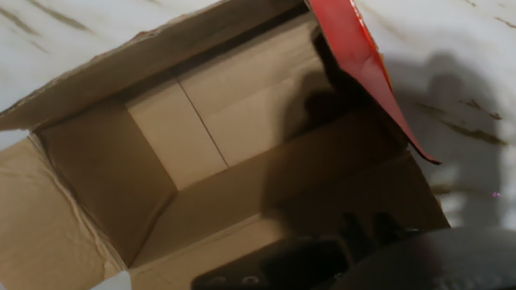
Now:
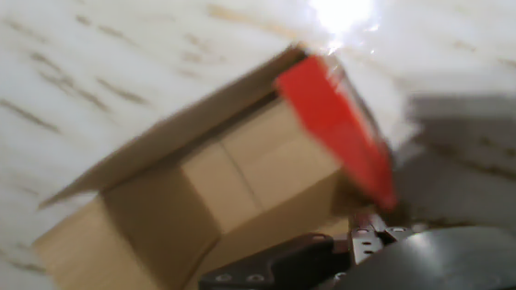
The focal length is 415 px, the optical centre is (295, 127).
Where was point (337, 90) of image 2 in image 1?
[358, 21]
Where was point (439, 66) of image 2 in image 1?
[434, 17]
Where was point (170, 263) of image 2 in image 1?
[121, 222]
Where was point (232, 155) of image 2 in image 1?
[194, 100]
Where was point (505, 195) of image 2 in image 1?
[480, 158]
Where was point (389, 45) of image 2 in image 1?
out of view
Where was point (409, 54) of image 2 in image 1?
[405, 1]
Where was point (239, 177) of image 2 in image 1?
[200, 126]
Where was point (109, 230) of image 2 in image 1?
[46, 179]
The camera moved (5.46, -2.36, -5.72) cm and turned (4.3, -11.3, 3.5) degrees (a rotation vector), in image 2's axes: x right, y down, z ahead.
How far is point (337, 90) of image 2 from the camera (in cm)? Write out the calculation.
Same point in image 1: (358, 21)
Lens distortion: small
Corrected for the turn = (358, 21) rotated by (-4.3, 11.3, -3.5) degrees = (438, 43)
Shift in x = 438 - 337 = 101 px
Pixels from centre = 438 - 295 = 143 px
Depth = (focal length * move right - pixels from centre * move ahead) / shift = (415 * 5.46 - 143 * (-5.72)) / 101 = (2265.9 - (-817.96)) / 101 = 3083.86 / 101 = 30.5 cm
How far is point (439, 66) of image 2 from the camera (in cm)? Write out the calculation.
Same point in image 1: (434, 17)
Lens distortion: small
Corrected for the turn = (434, 17) rotated by (-4.3, 11.3, -3.5) degrees = (522, 30)
Shift in x = 522 - 439 = 83 px
Pixels from centre = 522 - 295 = 227 px
Depth = (focal length * move right - pixels from centre * move ahead) / shift = (415 * 5.46 - 227 * (-5.72)) / 83 = (2265.9 - (-1298.44)) / 83 = 3564.34 / 83 = 42.9 cm
